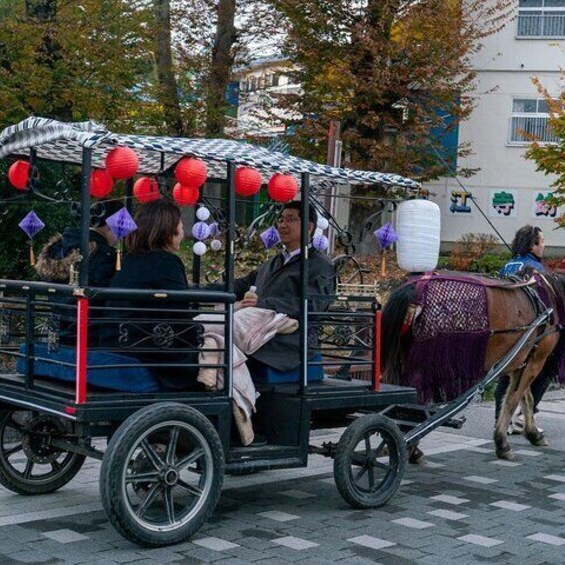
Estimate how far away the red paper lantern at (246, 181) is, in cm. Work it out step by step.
Edge pixels: (246, 166), (246, 197)
True span: about 20.0 cm
Span in the image = 197 - 166 = 31 px
Focal length: about 1030 px
Depth = focal length * true span / span in the image = 1030 * 20.0 / 31 = 664.5 cm
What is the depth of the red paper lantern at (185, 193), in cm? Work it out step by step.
Edge pixels: (172, 194), (199, 194)
True span: about 18.0 cm
Span in the image = 199 - 172 = 27 px
Depth = focal length * true span / span in the image = 1030 * 18.0 / 27 = 686.7 cm
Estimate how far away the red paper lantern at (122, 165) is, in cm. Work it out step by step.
Edge pixels: (119, 146), (119, 180)
True span: about 20.1 cm
Span in the image = 180 - 146 = 34 px
Depth = focal length * true span / span in the image = 1030 * 20.1 / 34 = 608.9 cm
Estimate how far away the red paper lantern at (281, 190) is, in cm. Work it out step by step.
Edge pixels: (267, 188), (299, 188)
True span: about 21.1 cm
Span in the image = 299 - 267 = 32 px
Depth = focal length * true span / span in the image = 1030 * 21.1 / 32 = 679.2 cm
